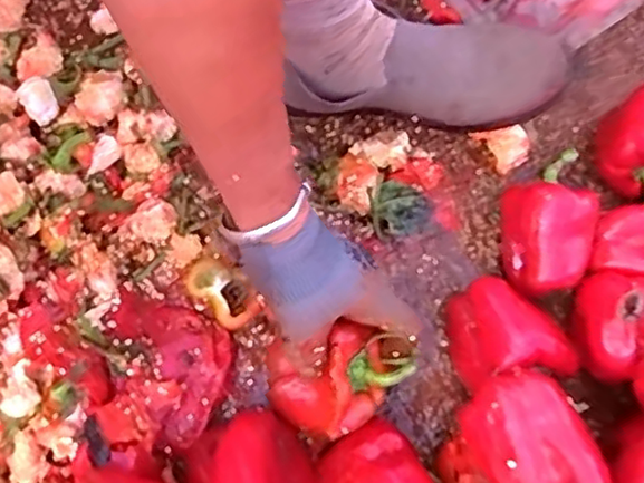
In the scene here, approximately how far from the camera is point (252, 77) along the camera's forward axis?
32.7cm

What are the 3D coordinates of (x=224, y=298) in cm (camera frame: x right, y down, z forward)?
(-7.6, 4.3, 54.5)

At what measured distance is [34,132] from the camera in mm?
560

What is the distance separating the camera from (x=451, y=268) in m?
0.585

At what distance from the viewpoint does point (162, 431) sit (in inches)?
20.46

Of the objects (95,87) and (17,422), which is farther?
(95,87)

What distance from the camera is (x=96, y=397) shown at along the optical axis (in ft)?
1.613

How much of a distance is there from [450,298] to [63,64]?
377 mm

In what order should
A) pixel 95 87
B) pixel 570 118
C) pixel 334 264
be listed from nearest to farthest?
pixel 334 264
pixel 95 87
pixel 570 118

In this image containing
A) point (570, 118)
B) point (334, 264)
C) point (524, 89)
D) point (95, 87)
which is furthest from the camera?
point (570, 118)

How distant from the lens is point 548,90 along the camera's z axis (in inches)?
19.84

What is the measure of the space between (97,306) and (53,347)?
5.1cm

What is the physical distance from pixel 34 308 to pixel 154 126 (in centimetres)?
16.9

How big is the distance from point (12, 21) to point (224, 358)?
337mm

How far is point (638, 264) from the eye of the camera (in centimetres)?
55.5

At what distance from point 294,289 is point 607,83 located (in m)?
0.370

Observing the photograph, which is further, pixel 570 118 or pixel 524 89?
pixel 570 118

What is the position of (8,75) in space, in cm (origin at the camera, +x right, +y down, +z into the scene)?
(-26.2, -13.8, 55.2)

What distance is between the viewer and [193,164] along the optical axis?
58.1 centimetres

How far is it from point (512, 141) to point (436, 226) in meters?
0.093

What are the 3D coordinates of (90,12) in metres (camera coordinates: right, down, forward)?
(-0.207, -0.204, 0.595)

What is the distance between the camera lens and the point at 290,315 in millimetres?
449

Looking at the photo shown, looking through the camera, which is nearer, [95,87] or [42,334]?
[42,334]
